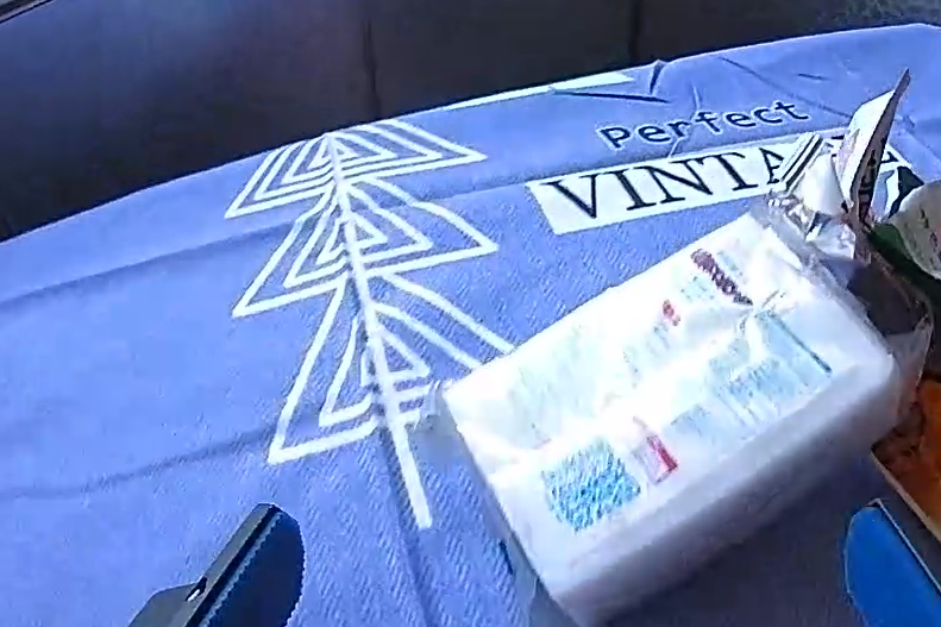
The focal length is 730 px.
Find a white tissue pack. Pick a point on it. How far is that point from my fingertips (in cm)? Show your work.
Where the fingertips would meet: pixel (570, 512), depth ≈ 13.1 cm
White tissue pack: pixel (675, 411), depth ≈ 15.4 cm
Ahead = object depth - fingertip depth = 15.4 - 13.1 = 2.3 cm
Right of the fingertips ≈ 2.2 cm
Down from the fingertips ≈ -1.6 cm
Straight-line distance = √(ahead² + right² + down²) = √(2.3² + 2.2² + (-1.6)²) = 3.6 cm
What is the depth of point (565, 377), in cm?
16.5
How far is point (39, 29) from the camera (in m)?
0.364
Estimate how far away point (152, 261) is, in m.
0.244
